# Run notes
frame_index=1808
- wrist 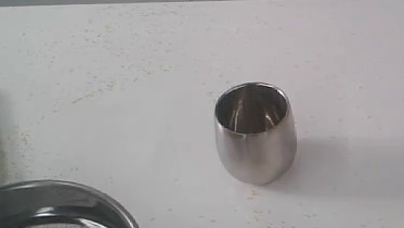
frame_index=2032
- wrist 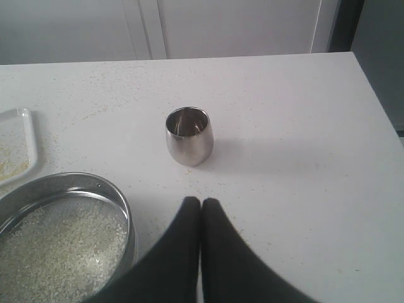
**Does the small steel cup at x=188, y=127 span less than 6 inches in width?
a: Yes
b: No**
a: Yes

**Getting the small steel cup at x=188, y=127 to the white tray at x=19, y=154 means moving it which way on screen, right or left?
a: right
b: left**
b: left

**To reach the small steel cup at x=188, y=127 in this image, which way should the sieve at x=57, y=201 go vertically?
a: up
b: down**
a: up

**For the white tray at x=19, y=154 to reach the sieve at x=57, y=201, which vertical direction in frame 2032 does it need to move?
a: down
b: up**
a: down

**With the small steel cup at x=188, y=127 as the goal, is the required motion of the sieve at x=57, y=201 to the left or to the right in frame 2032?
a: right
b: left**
a: right

